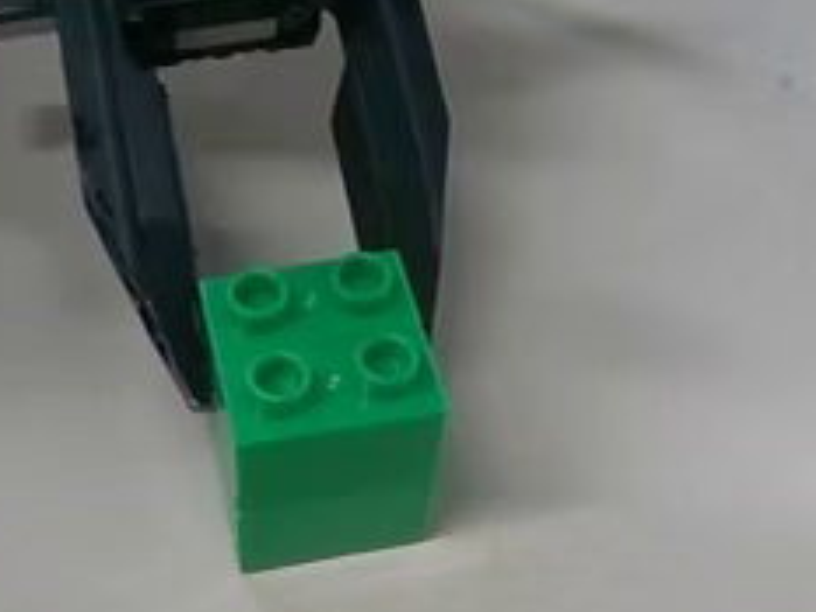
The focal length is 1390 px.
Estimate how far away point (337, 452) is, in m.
0.187
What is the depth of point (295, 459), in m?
0.187
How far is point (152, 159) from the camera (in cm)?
20.8
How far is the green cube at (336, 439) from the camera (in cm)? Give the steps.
Actual size ≈ 4.3 cm
Edge pixels: (311, 263), (352, 550)
Size in pixels = √((352 − 311)² + (550 − 263)²) = 290 px
Distance from the camera = focal length × actual size ÷ size in pixels = 1390 × 4.3 ÷ 290 = 20.6 cm
